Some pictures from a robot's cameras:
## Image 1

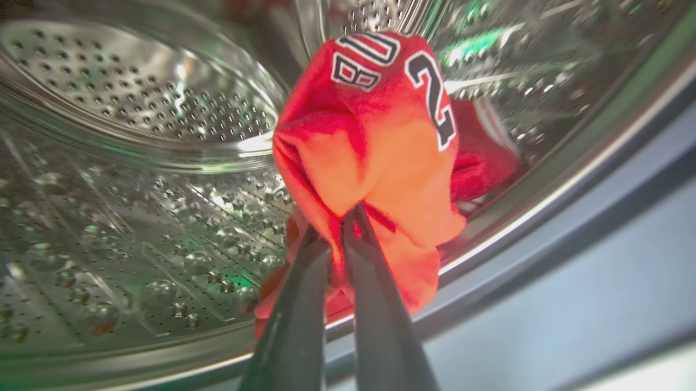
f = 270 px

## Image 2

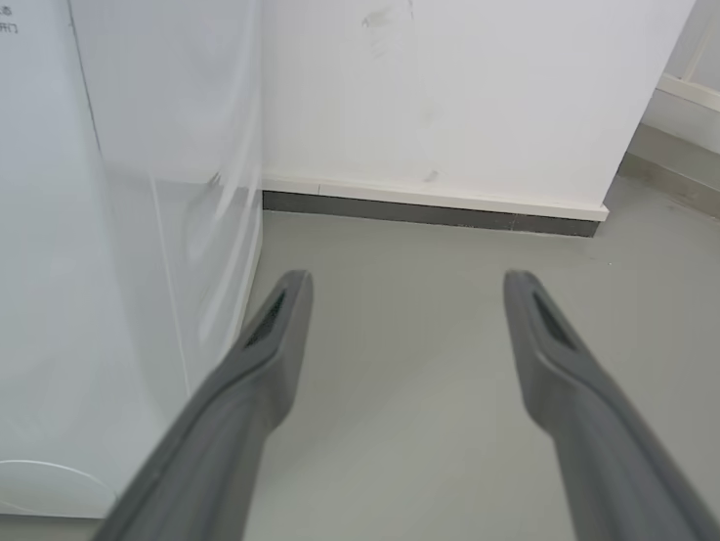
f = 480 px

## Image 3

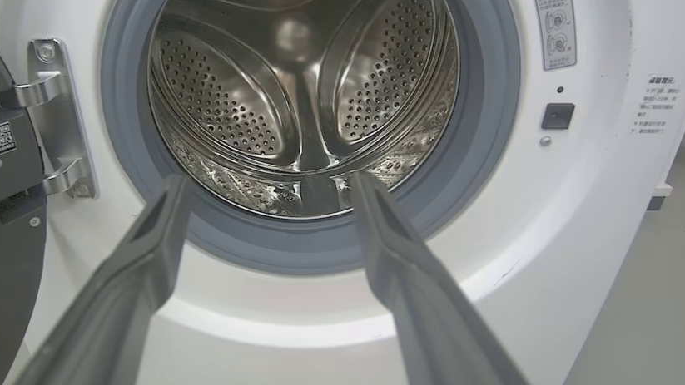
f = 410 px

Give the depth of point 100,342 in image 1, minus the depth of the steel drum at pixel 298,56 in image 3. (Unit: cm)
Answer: -56 centimeters
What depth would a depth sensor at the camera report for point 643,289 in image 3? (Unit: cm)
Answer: about 92 centimeters
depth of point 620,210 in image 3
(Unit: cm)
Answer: about 40 centimeters
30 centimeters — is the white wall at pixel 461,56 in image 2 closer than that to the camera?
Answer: no
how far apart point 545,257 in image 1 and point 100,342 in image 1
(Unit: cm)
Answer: about 25 centimeters
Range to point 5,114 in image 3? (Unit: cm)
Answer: about 25 centimeters
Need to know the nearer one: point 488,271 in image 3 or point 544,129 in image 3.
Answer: point 544,129 in image 3
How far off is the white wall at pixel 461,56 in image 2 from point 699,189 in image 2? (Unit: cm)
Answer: about 81 centimeters
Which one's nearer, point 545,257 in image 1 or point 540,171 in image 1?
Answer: point 545,257 in image 1
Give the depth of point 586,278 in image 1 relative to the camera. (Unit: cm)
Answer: about 15 centimeters
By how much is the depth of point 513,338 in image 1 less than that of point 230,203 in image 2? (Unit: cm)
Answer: 40 centimeters
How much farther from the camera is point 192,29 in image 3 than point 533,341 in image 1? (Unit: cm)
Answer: 49 centimeters
